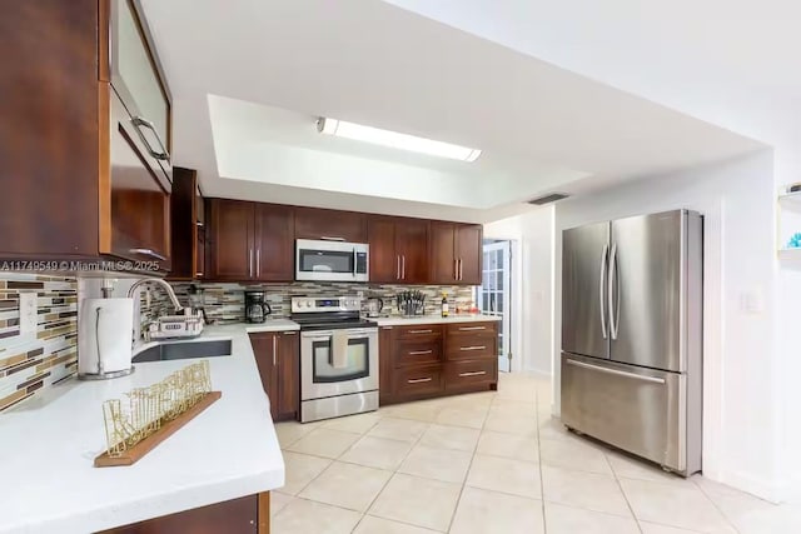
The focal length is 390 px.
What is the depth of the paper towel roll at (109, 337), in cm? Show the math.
Endpoints: (106, 298), (106, 377)
Real size: about 31.2 cm
Size in pixels = 377 - 298 = 79 px
Distance from the camera = focal length * real size / size in pixels = 390 * 31.2 / 79 = 154.0 cm
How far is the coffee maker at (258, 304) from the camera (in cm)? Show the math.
Endpoints: (258, 290), (258, 323)
Real size: about 31.1 cm
Size in pixels = 323 - 290 = 33 px
Distance from the camera = focal length * real size / size in pixels = 390 * 31.1 / 33 = 367.5 cm
